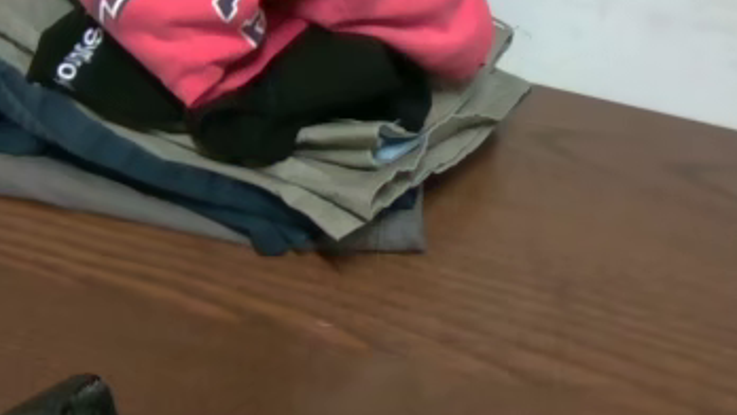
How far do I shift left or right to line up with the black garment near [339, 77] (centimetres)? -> 5.3 cm left.
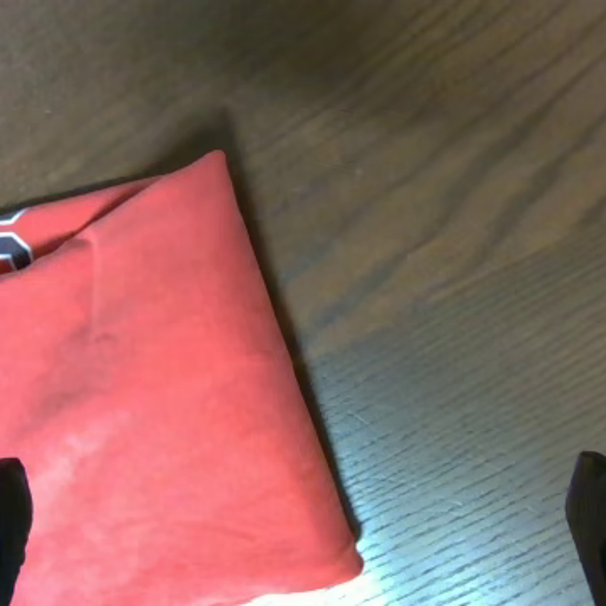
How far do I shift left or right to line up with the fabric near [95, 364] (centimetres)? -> 7.3 cm left.
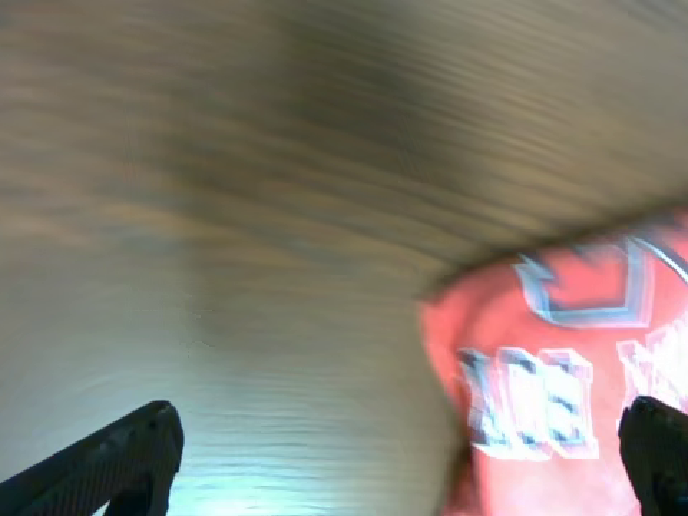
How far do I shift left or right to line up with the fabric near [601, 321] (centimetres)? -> 10.4 cm right.
